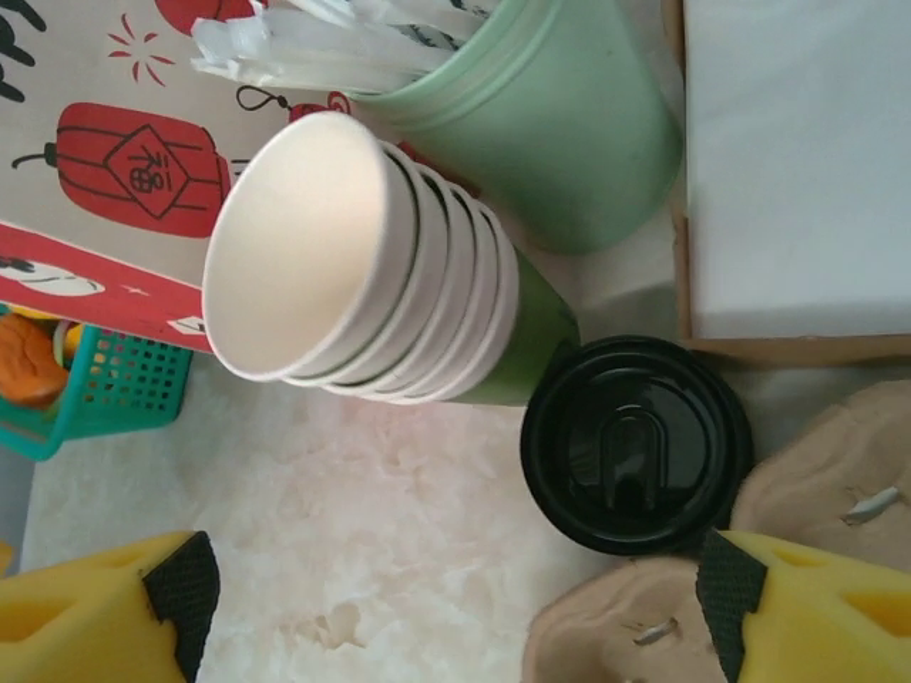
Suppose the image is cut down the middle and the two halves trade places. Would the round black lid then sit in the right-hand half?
no
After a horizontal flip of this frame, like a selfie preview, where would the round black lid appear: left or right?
left
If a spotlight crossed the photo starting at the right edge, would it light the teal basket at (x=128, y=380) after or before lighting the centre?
after
